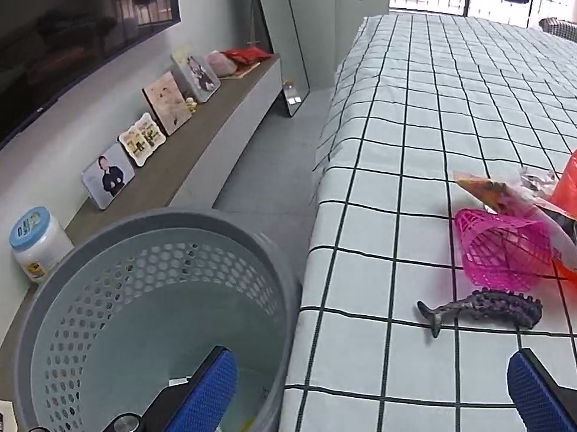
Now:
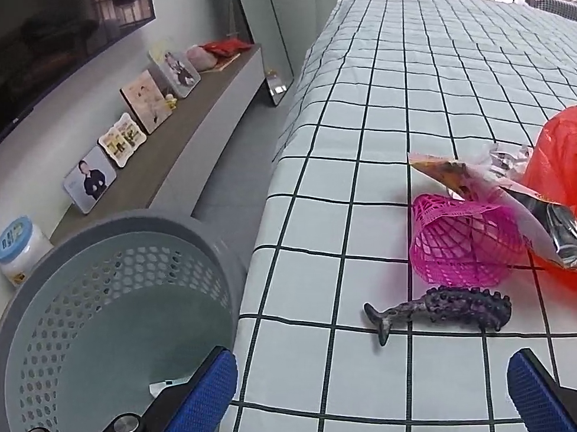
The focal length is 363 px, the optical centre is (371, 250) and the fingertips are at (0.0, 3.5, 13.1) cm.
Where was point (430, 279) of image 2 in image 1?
[476, 282]
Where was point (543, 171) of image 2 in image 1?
[570, 193]
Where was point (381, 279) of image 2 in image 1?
[429, 281]
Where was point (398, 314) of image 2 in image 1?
[449, 311]
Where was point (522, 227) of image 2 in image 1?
[554, 241]
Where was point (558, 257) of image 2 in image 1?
out of view
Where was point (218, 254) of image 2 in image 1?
[268, 252]
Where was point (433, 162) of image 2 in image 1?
[476, 180]
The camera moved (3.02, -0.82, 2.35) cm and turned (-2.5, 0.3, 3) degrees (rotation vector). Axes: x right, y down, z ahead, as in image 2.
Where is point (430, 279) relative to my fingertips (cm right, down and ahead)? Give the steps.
Same point in image 1: (476, 282)
Lens distortion: too large to triangulate
Depth ≈ 18.5 cm
Right of the camera = (x - centre x) × depth / focal length = (430 - 371) × 18.5 / 363 = 3.0 cm
Down from the camera = (y - centre y) × depth / focal length = (279 - 250) × 18.5 / 363 = 1.5 cm
Offset = (right, down, depth) - fingertips = (3.0, 1.5, 18.5) - (0.0, 3.5, 13.1) = (3.0, -2.0, 5.4) cm
Would the fingertips close on that exact spot? no
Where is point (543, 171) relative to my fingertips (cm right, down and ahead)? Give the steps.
Same point in image 1: (570, 193)
Lens distortion: too large to triangulate
Depth ≈ 18.7 cm
Right of the camera ≈ 9.8 cm
Down from the camera ≈ -4.5 cm
Offset = (right, down, depth) - fingertips = (9.8, -4.5, 18.7) - (0.0, 3.5, 13.1) = (9.8, -8.0, 5.6) cm
Would the fingertips close on that exact spot? no
